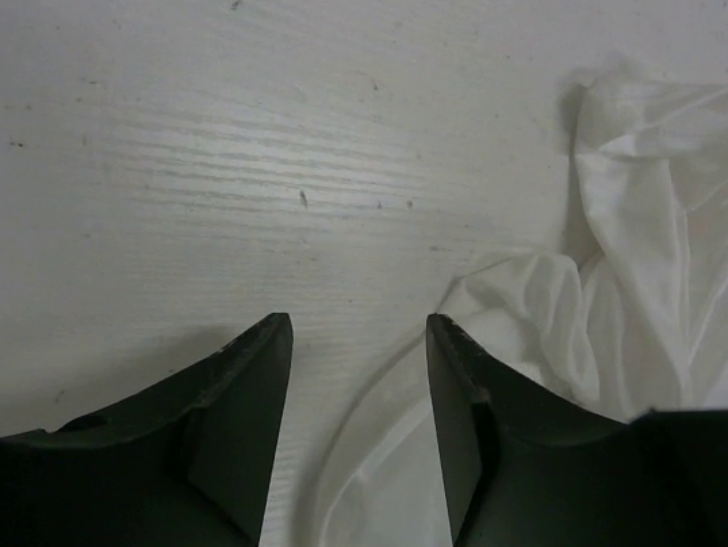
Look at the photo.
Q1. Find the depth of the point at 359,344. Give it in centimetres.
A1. Roughly 19.1 cm

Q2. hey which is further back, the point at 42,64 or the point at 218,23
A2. The point at 218,23

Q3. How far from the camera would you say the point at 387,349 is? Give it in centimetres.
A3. Roughly 19.7 cm

